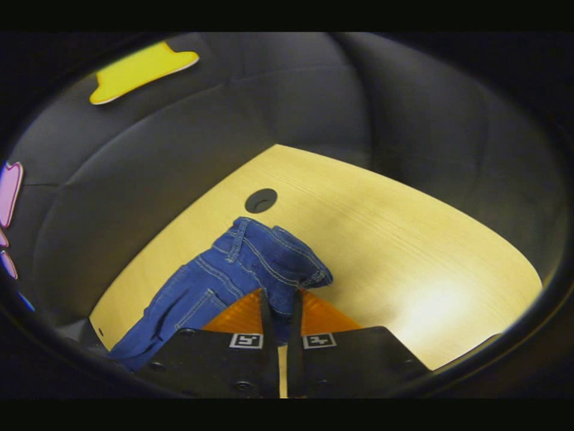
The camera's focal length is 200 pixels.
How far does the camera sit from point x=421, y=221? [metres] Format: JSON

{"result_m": 0.205}

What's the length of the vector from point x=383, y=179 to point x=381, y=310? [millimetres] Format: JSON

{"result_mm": 211}

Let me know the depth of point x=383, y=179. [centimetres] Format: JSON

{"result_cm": 26.8}

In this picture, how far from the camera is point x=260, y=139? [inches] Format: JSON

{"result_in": 15.8}

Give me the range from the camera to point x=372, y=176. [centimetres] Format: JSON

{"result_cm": 27.9}

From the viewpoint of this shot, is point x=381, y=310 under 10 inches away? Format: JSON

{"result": true}

